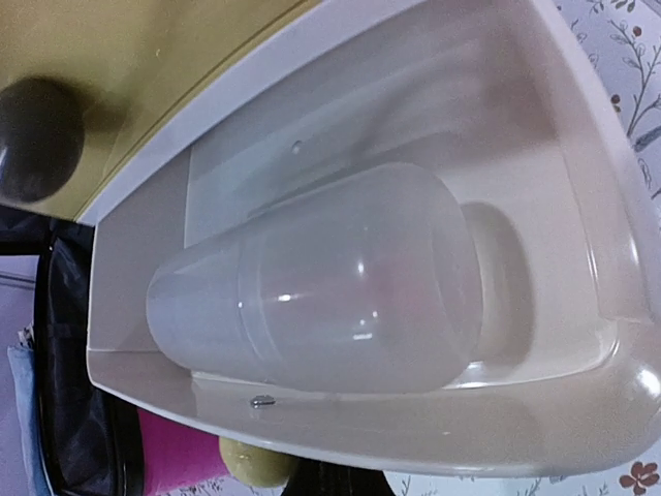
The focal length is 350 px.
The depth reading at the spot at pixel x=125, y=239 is 15.7 centimetres.
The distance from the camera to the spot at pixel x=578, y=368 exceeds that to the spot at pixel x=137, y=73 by 2.5 centimetres.
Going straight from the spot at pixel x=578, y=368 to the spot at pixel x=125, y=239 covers 20.1 centimetres.
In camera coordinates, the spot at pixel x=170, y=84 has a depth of 7.1 centimetres.
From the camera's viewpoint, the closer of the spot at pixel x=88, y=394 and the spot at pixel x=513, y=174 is the spot at pixel x=513, y=174.
